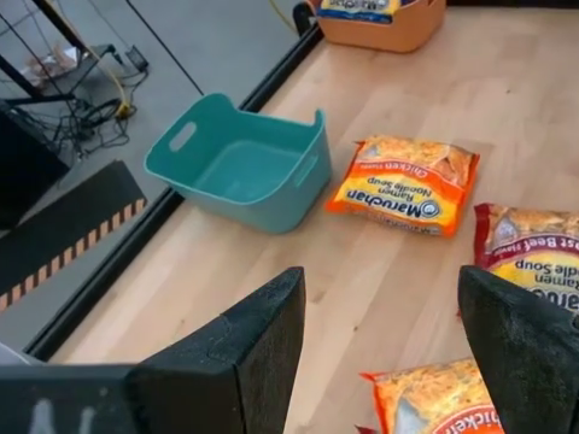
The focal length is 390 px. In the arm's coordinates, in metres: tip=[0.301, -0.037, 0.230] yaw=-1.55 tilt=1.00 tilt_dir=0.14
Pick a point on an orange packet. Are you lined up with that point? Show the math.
Orange packet: pixel (436, 404)
Going straight down, the gripper lands at: (421, 420)
Offset right in the picture ≈ 0.011 m
Offset up in the picture ≈ 0.011 m
Picture right, in the arm's axes = (cos(yaw), sin(yaw)) = (cos(-1.55), sin(-1.55)) = (0.021, -1.000)
Picture up, in the arm's axes = (-sin(yaw), cos(yaw)) = (1.000, 0.021)
Move = offset right × picture right + offset up × picture up = 0.011 × (0.021, -1.000) + 0.011 × (1.000, 0.021) = (0.011, -0.011) m
Target = tip + move = (0.301, -0.037) + (0.011, -0.011) = (0.312, -0.048) m
Distance to move = √(0.011² + (-0.011)²) = 0.016 m
Lined up (within 0.02 m)? 0.016 < 0.02, so yes
